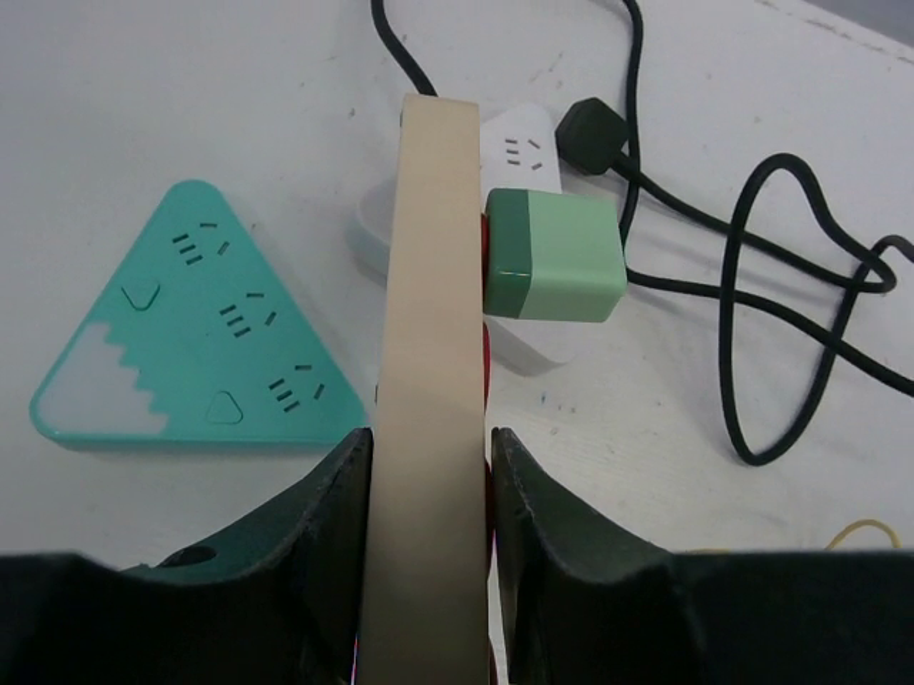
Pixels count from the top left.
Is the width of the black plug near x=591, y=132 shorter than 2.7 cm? no
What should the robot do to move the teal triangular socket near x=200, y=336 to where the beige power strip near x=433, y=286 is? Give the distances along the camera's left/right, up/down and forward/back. right: 10.9 cm, then up: 1.2 cm, then back: 8.8 cm
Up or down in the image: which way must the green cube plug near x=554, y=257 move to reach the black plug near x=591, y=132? up
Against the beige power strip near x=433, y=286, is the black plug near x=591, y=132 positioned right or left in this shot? right
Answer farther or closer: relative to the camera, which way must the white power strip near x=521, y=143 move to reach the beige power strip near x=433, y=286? closer
